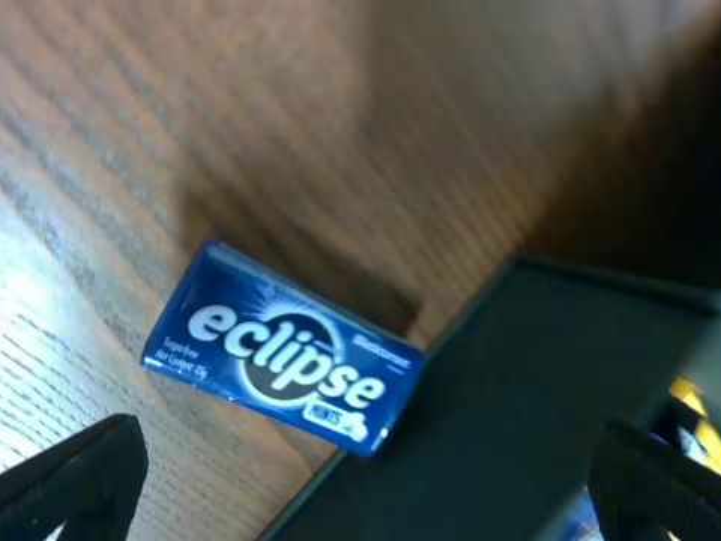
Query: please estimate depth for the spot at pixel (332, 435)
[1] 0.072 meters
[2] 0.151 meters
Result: [2] 0.151 meters
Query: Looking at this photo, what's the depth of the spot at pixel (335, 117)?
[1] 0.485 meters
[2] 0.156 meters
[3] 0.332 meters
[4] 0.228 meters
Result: [2] 0.156 meters
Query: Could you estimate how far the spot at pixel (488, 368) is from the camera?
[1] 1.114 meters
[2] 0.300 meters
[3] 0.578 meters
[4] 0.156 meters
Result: [4] 0.156 meters
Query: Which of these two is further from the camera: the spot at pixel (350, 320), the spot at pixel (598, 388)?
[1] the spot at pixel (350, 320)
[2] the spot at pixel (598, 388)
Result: [1] the spot at pixel (350, 320)
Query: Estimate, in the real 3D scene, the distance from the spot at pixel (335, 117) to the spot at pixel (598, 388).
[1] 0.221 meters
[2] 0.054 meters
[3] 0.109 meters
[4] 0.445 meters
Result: [3] 0.109 meters
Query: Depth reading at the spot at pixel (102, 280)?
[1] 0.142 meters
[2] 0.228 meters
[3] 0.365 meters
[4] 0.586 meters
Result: [1] 0.142 meters
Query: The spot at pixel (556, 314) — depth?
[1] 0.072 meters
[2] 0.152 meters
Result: [2] 0.152 meters
